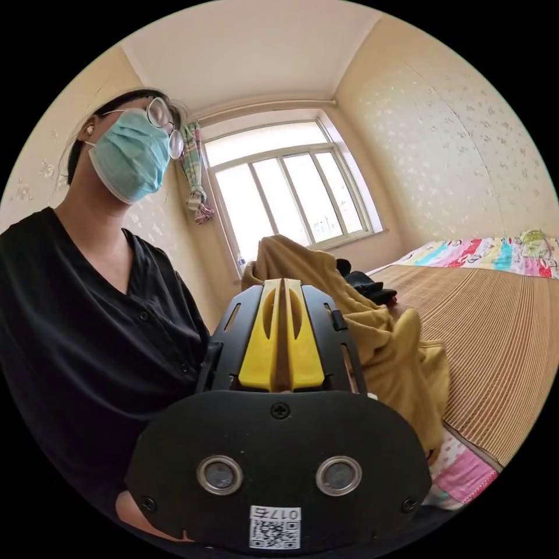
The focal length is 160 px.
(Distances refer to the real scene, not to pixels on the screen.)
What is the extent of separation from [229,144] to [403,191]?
8.410 feet

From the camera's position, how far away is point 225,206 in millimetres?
1982

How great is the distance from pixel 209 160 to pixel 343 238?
2.274m

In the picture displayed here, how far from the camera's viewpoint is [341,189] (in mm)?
2051

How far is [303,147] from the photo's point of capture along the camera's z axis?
1910mm

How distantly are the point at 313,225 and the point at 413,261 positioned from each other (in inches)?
52.28

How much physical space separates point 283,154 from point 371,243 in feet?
5.839

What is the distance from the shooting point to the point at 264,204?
2026mm

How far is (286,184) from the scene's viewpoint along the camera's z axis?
2014 mm

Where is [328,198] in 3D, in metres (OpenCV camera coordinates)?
(0.682, -1.239, 2.058)

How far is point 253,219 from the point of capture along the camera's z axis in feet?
6.733

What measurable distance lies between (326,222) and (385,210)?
86.8cm

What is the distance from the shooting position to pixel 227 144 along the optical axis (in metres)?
1.868

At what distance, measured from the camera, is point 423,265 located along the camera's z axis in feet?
3.306

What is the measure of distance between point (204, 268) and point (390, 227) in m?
2.591

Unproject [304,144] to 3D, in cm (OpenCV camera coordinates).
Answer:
(37.2, -214.2, 190.9)

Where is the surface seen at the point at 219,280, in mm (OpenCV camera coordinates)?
(-784, -72, 2044)

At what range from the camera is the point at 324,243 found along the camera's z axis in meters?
2.057
